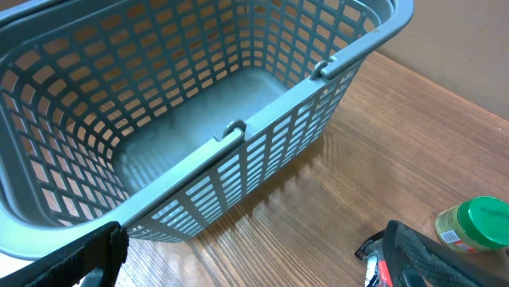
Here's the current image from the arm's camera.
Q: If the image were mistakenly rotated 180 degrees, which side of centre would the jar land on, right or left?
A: Left.
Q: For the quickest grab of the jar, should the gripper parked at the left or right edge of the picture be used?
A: Right.
